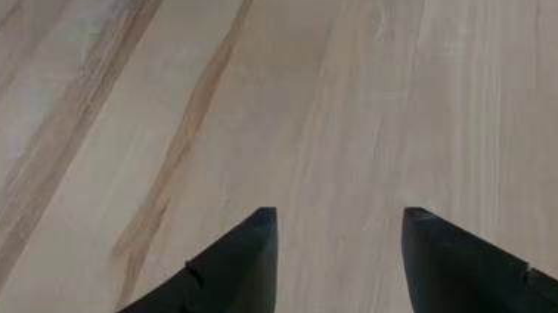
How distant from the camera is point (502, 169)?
8.59 inches

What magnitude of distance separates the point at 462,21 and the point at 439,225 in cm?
20.6

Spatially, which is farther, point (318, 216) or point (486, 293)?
point (318, 216)

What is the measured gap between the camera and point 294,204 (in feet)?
0.672

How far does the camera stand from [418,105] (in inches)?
9.22

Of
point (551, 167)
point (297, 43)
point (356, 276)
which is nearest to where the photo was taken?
point (356, 276)

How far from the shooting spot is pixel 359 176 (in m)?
0.213

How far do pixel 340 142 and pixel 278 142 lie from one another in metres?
0.029

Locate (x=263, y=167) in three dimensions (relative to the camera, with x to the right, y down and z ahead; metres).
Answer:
(-0.007, 0.005, 0.213)

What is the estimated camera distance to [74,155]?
211 mm

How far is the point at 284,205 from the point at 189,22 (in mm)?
115

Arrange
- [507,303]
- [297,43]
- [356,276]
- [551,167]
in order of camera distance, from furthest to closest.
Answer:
1. [297,43]
2. [551,167]
3. [356,276]
4. [507,303]

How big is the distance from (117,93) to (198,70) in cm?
4.0

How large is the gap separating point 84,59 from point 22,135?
48 millimetres

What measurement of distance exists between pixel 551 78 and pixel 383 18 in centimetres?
9.5

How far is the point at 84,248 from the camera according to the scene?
19.1 centimetres

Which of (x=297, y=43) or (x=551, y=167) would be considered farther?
(x=297, y=43)

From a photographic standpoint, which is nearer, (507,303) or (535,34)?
(507,303)

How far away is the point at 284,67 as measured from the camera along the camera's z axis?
0.242 m

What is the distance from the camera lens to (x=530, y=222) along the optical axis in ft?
0.675

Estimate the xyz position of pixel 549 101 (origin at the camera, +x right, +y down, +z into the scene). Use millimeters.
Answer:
(139, -28, 240)

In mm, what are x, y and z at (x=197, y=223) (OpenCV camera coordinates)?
(-34, 27, 198)

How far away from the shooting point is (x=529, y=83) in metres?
0.245
